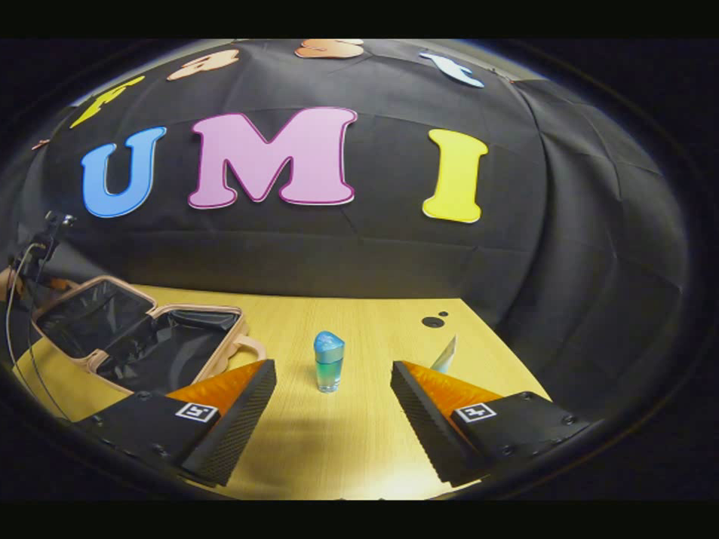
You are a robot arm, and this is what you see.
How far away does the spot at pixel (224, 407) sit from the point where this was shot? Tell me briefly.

Approximately 2.6 inches.

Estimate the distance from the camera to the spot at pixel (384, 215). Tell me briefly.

Maybe 19.4 inches.

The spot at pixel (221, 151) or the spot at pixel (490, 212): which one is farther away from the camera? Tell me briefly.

I think the spot at pixel (490, 212).

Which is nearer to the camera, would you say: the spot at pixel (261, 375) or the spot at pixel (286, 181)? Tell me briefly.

The spot at pixel (261, 375), it seems.

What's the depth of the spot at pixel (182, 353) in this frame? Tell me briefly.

Approximately 12.2 inches.

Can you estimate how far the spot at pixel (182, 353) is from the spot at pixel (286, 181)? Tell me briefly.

The distance is about 17.7 inches.

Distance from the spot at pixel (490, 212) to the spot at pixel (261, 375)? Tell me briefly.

I'd say 24.3 inches.

